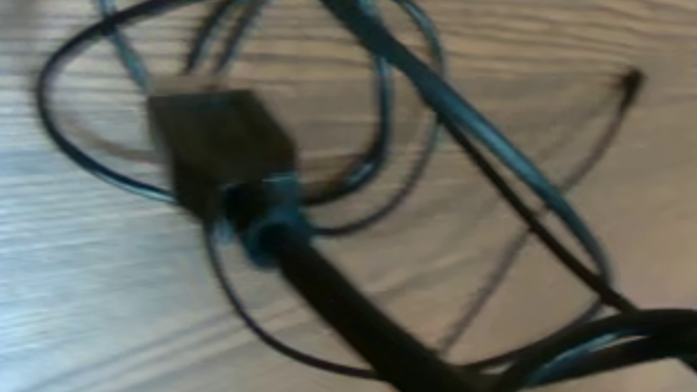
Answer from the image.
Question: the depth at the surface at (x=236, y=5)? Measure in cm.
Answer: 29.0 cm

Question: How far from the camera would you say the surface at (x=126, y=79) is? Measure in cm.
Answer: 28.2 cm

Question: Let me know the depth of the surface at (x=326, y=361). Measure in cm.
Answer: 41.0 cm

Question: please estimate depth for the surface at (x=554, y=321)
Measure in cm.
Answer: 51.8 cm

Question: Need depth of the surface at (x=449, y=81) from the camera. Measure in cm.
Answer: 36.4 cm

Question: Taking depth into account, what's the distance between the surface at (x=554, y=321) and the surface at (x=668, y=113)? Measure in cm.
Answer: 16.7 cm

